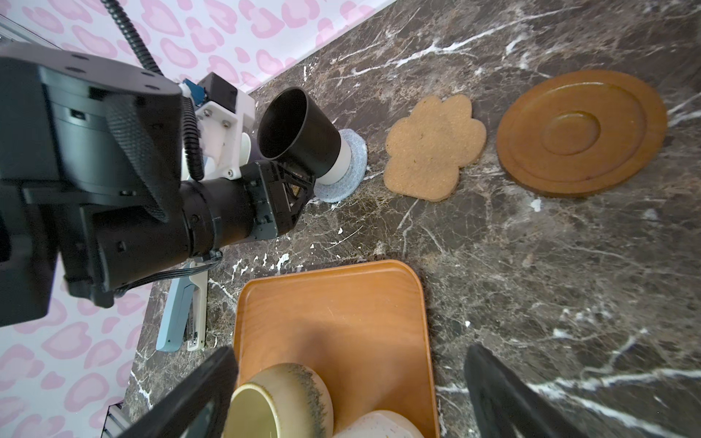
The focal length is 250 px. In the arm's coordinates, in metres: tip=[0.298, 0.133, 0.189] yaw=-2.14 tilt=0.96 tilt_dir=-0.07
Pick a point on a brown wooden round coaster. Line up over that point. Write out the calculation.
Brown wooden round coaster: pixel (580, 133)
Spot straight below the gripper: (452, 330)
Gap right in the image ≈ 0.128 m
Gap up in the image ≈ 0.150 m
Image right, in the arm's axes = (cos(yaw), sin(yaw)) = (cos(-2.14), sin(-2.14)) = (-0.539, -0.842)
Image up, in the arm's axes = (-sin(yaw), cos(yaw)) = (0.842, -0.539)
Move = gap right × image right + gap up × image up = 0.128 × (-0.539, -0.842) + 0.150 × (0.842, -0.539) = (0.057, -0.189) m
Target = tip + move = (0.298, 0.133) + (0.057, -0.189) = (0.355, -0.056) m
Distance to move = √(0.057² + (-0.189)²) = 0.197 m
Lined up already (within 0.02 m)? 0.197 ≥ 0.02, so no
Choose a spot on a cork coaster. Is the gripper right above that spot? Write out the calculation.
Cork coaster: pixel (436, 140)
Spot straight below the gripper: (452, 330)
Gap right in the image ≈ 0.011 m, after correcting for the viewing angle (in raw pixels, the point is left of the landing spot)
Gap up in the image ≈ 0.190 m
Image right, in the arm's axes = (cos(yaw), sin(yaw)) = (cos(-2.14), sin(-2.14)) = (-0.539, -0.842)
Image up, in the arm's axes = (-sin(yaw), cos(yaw)) = (0.842, -0.539)
Move = gap right × image right + gap up × image up = 0.011 × (-0.539, -0.842) + 0.190 × (0.842, -0.539) = (0.154, -0.112) m
Target = tip + move = (0.298, 0.133) + (0.154, -0.112) = (0.452, 0.021) m
Distance to move = √(0.154² + (-0.112)²) = 0.190 m
Lined up (within 0.02 m)? 0.190 ≥ 0.02, so no
